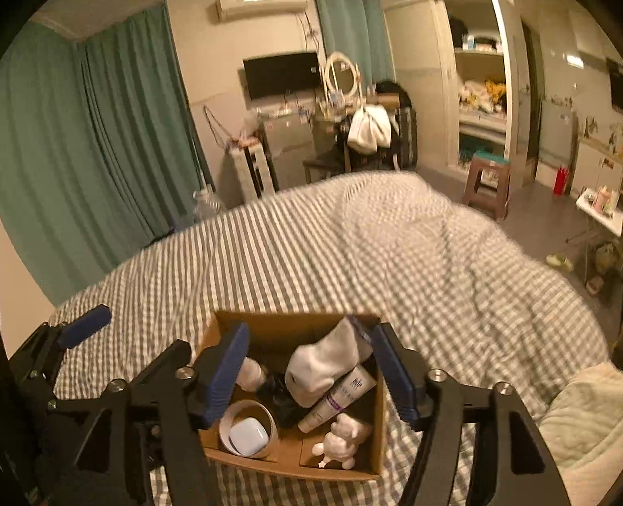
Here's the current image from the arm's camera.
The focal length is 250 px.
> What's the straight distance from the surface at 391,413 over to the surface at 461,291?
26.2 cm
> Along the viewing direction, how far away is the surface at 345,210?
67.4 cm
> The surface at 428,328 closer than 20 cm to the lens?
No
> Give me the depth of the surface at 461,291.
40.0 cm
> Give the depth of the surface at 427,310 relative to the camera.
39.2 cm
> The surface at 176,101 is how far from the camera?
175.6 cm
